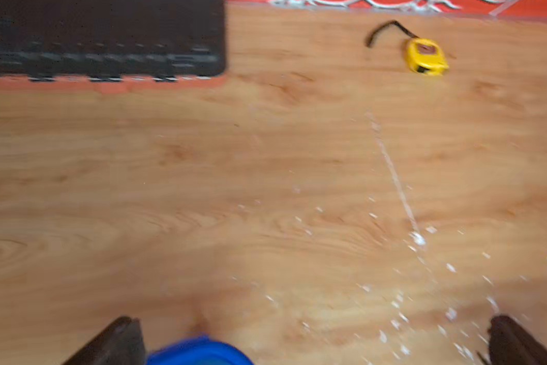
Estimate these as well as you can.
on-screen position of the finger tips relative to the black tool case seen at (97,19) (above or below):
below
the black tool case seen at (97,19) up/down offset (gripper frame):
0.7in up
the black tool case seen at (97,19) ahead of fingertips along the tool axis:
14.1in
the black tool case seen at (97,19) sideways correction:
10.0in to the left
